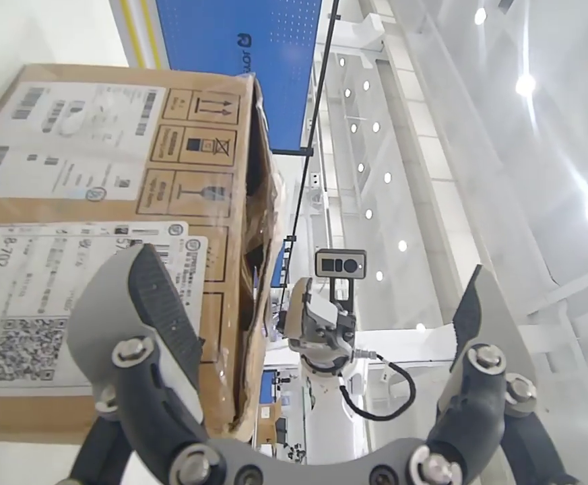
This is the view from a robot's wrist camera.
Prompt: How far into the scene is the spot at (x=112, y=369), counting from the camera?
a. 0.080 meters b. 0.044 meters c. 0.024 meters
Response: a

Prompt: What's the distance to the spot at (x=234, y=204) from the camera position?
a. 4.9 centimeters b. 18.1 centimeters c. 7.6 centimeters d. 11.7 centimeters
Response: b

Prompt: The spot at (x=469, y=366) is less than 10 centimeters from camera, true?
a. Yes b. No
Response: a

